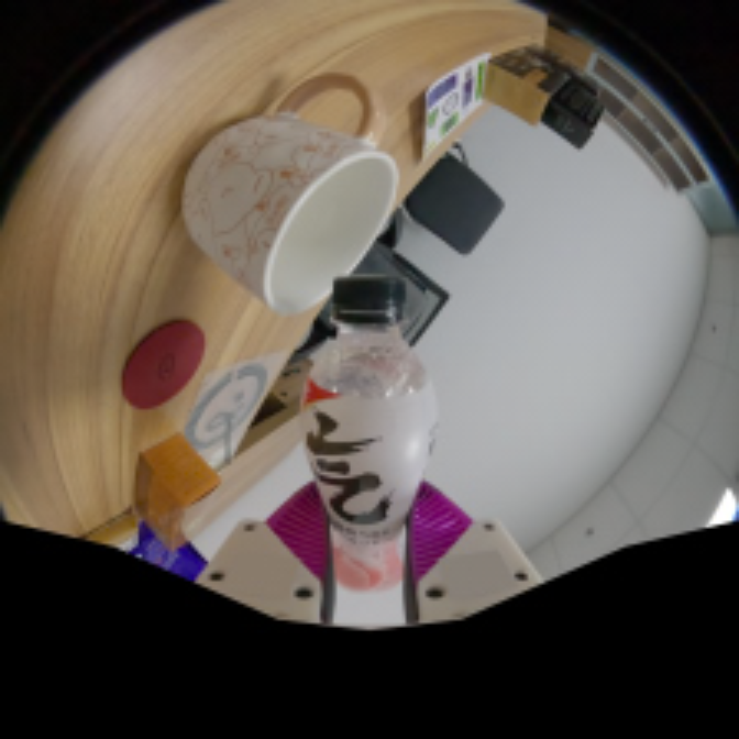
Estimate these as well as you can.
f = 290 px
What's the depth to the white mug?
About 7.9 centimetres from the camera.
